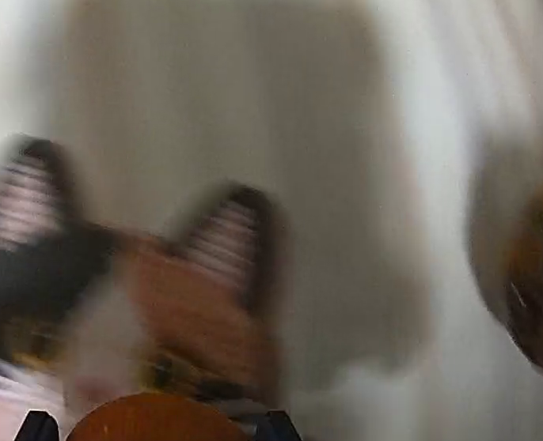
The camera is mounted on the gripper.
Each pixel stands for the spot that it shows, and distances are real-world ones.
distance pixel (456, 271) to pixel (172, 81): 0.112 m
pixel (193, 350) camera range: 0.133 m
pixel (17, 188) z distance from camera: 0.126 m
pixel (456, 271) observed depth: 0.160 m
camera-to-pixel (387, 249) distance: 0.154 m
